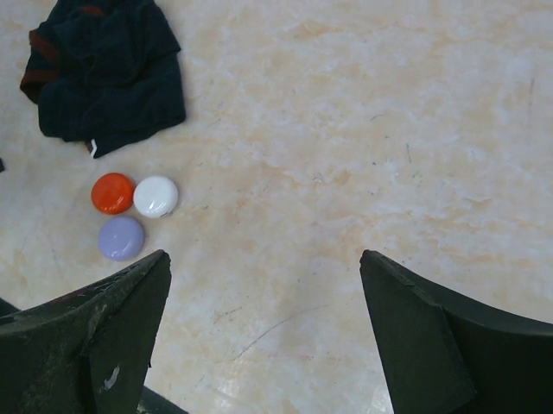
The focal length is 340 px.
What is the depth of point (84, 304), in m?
0.085
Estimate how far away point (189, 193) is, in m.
0.384
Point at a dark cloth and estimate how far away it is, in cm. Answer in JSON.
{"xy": [102, 79], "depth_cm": 38.7}
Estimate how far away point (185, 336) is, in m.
0.338
